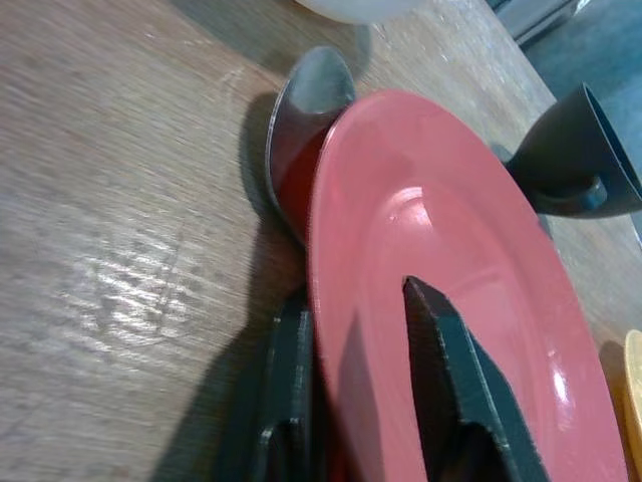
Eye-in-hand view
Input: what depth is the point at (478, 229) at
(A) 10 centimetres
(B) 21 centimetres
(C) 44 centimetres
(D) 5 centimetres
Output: (B) 21 centimetres
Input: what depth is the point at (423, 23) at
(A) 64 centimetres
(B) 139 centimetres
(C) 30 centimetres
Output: (C) 30 centimetres
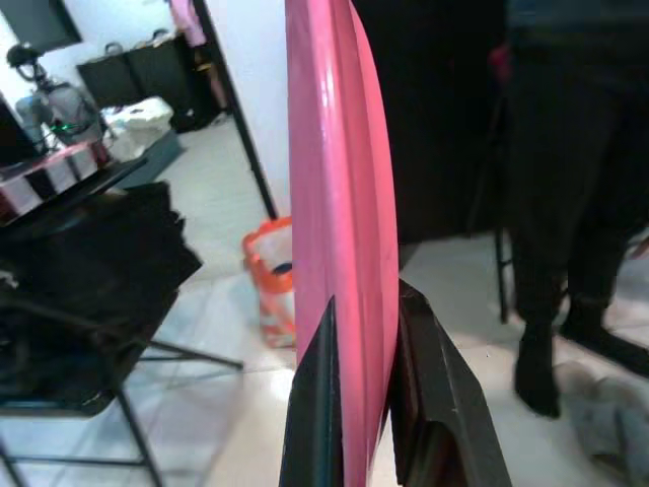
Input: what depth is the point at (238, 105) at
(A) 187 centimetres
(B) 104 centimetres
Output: (B) 104 centimetres
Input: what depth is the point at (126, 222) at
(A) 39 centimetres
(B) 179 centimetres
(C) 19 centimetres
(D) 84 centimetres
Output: (D) 84 centimetres
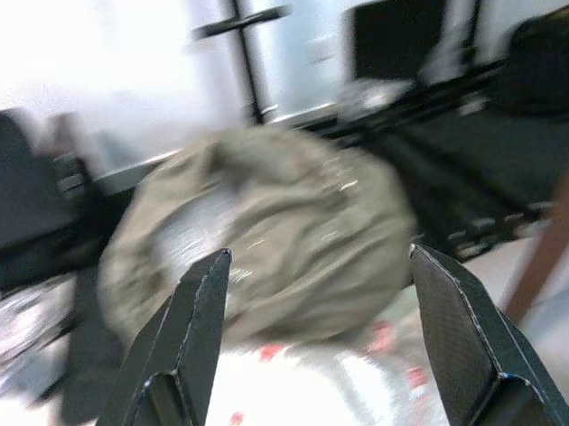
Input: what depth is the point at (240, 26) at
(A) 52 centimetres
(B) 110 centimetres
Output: (B) 110 centimetres
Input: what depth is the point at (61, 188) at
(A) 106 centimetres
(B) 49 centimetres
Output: (A) 106 centimetres
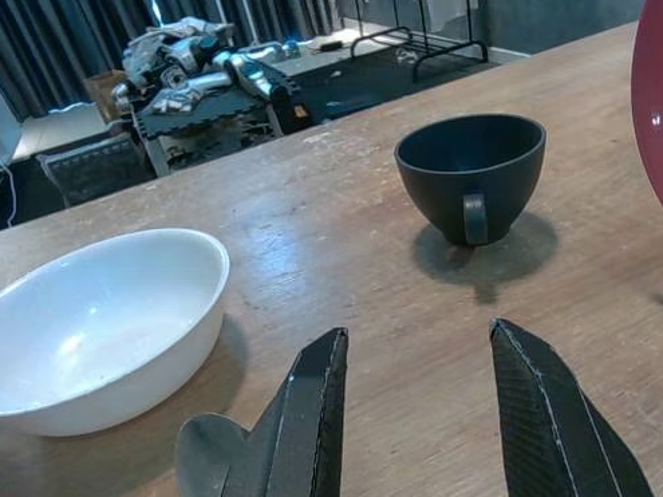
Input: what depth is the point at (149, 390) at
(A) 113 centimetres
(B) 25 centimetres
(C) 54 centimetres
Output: (B) 25 centimetres
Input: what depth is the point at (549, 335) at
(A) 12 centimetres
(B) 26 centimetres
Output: (B) 26 centimetres
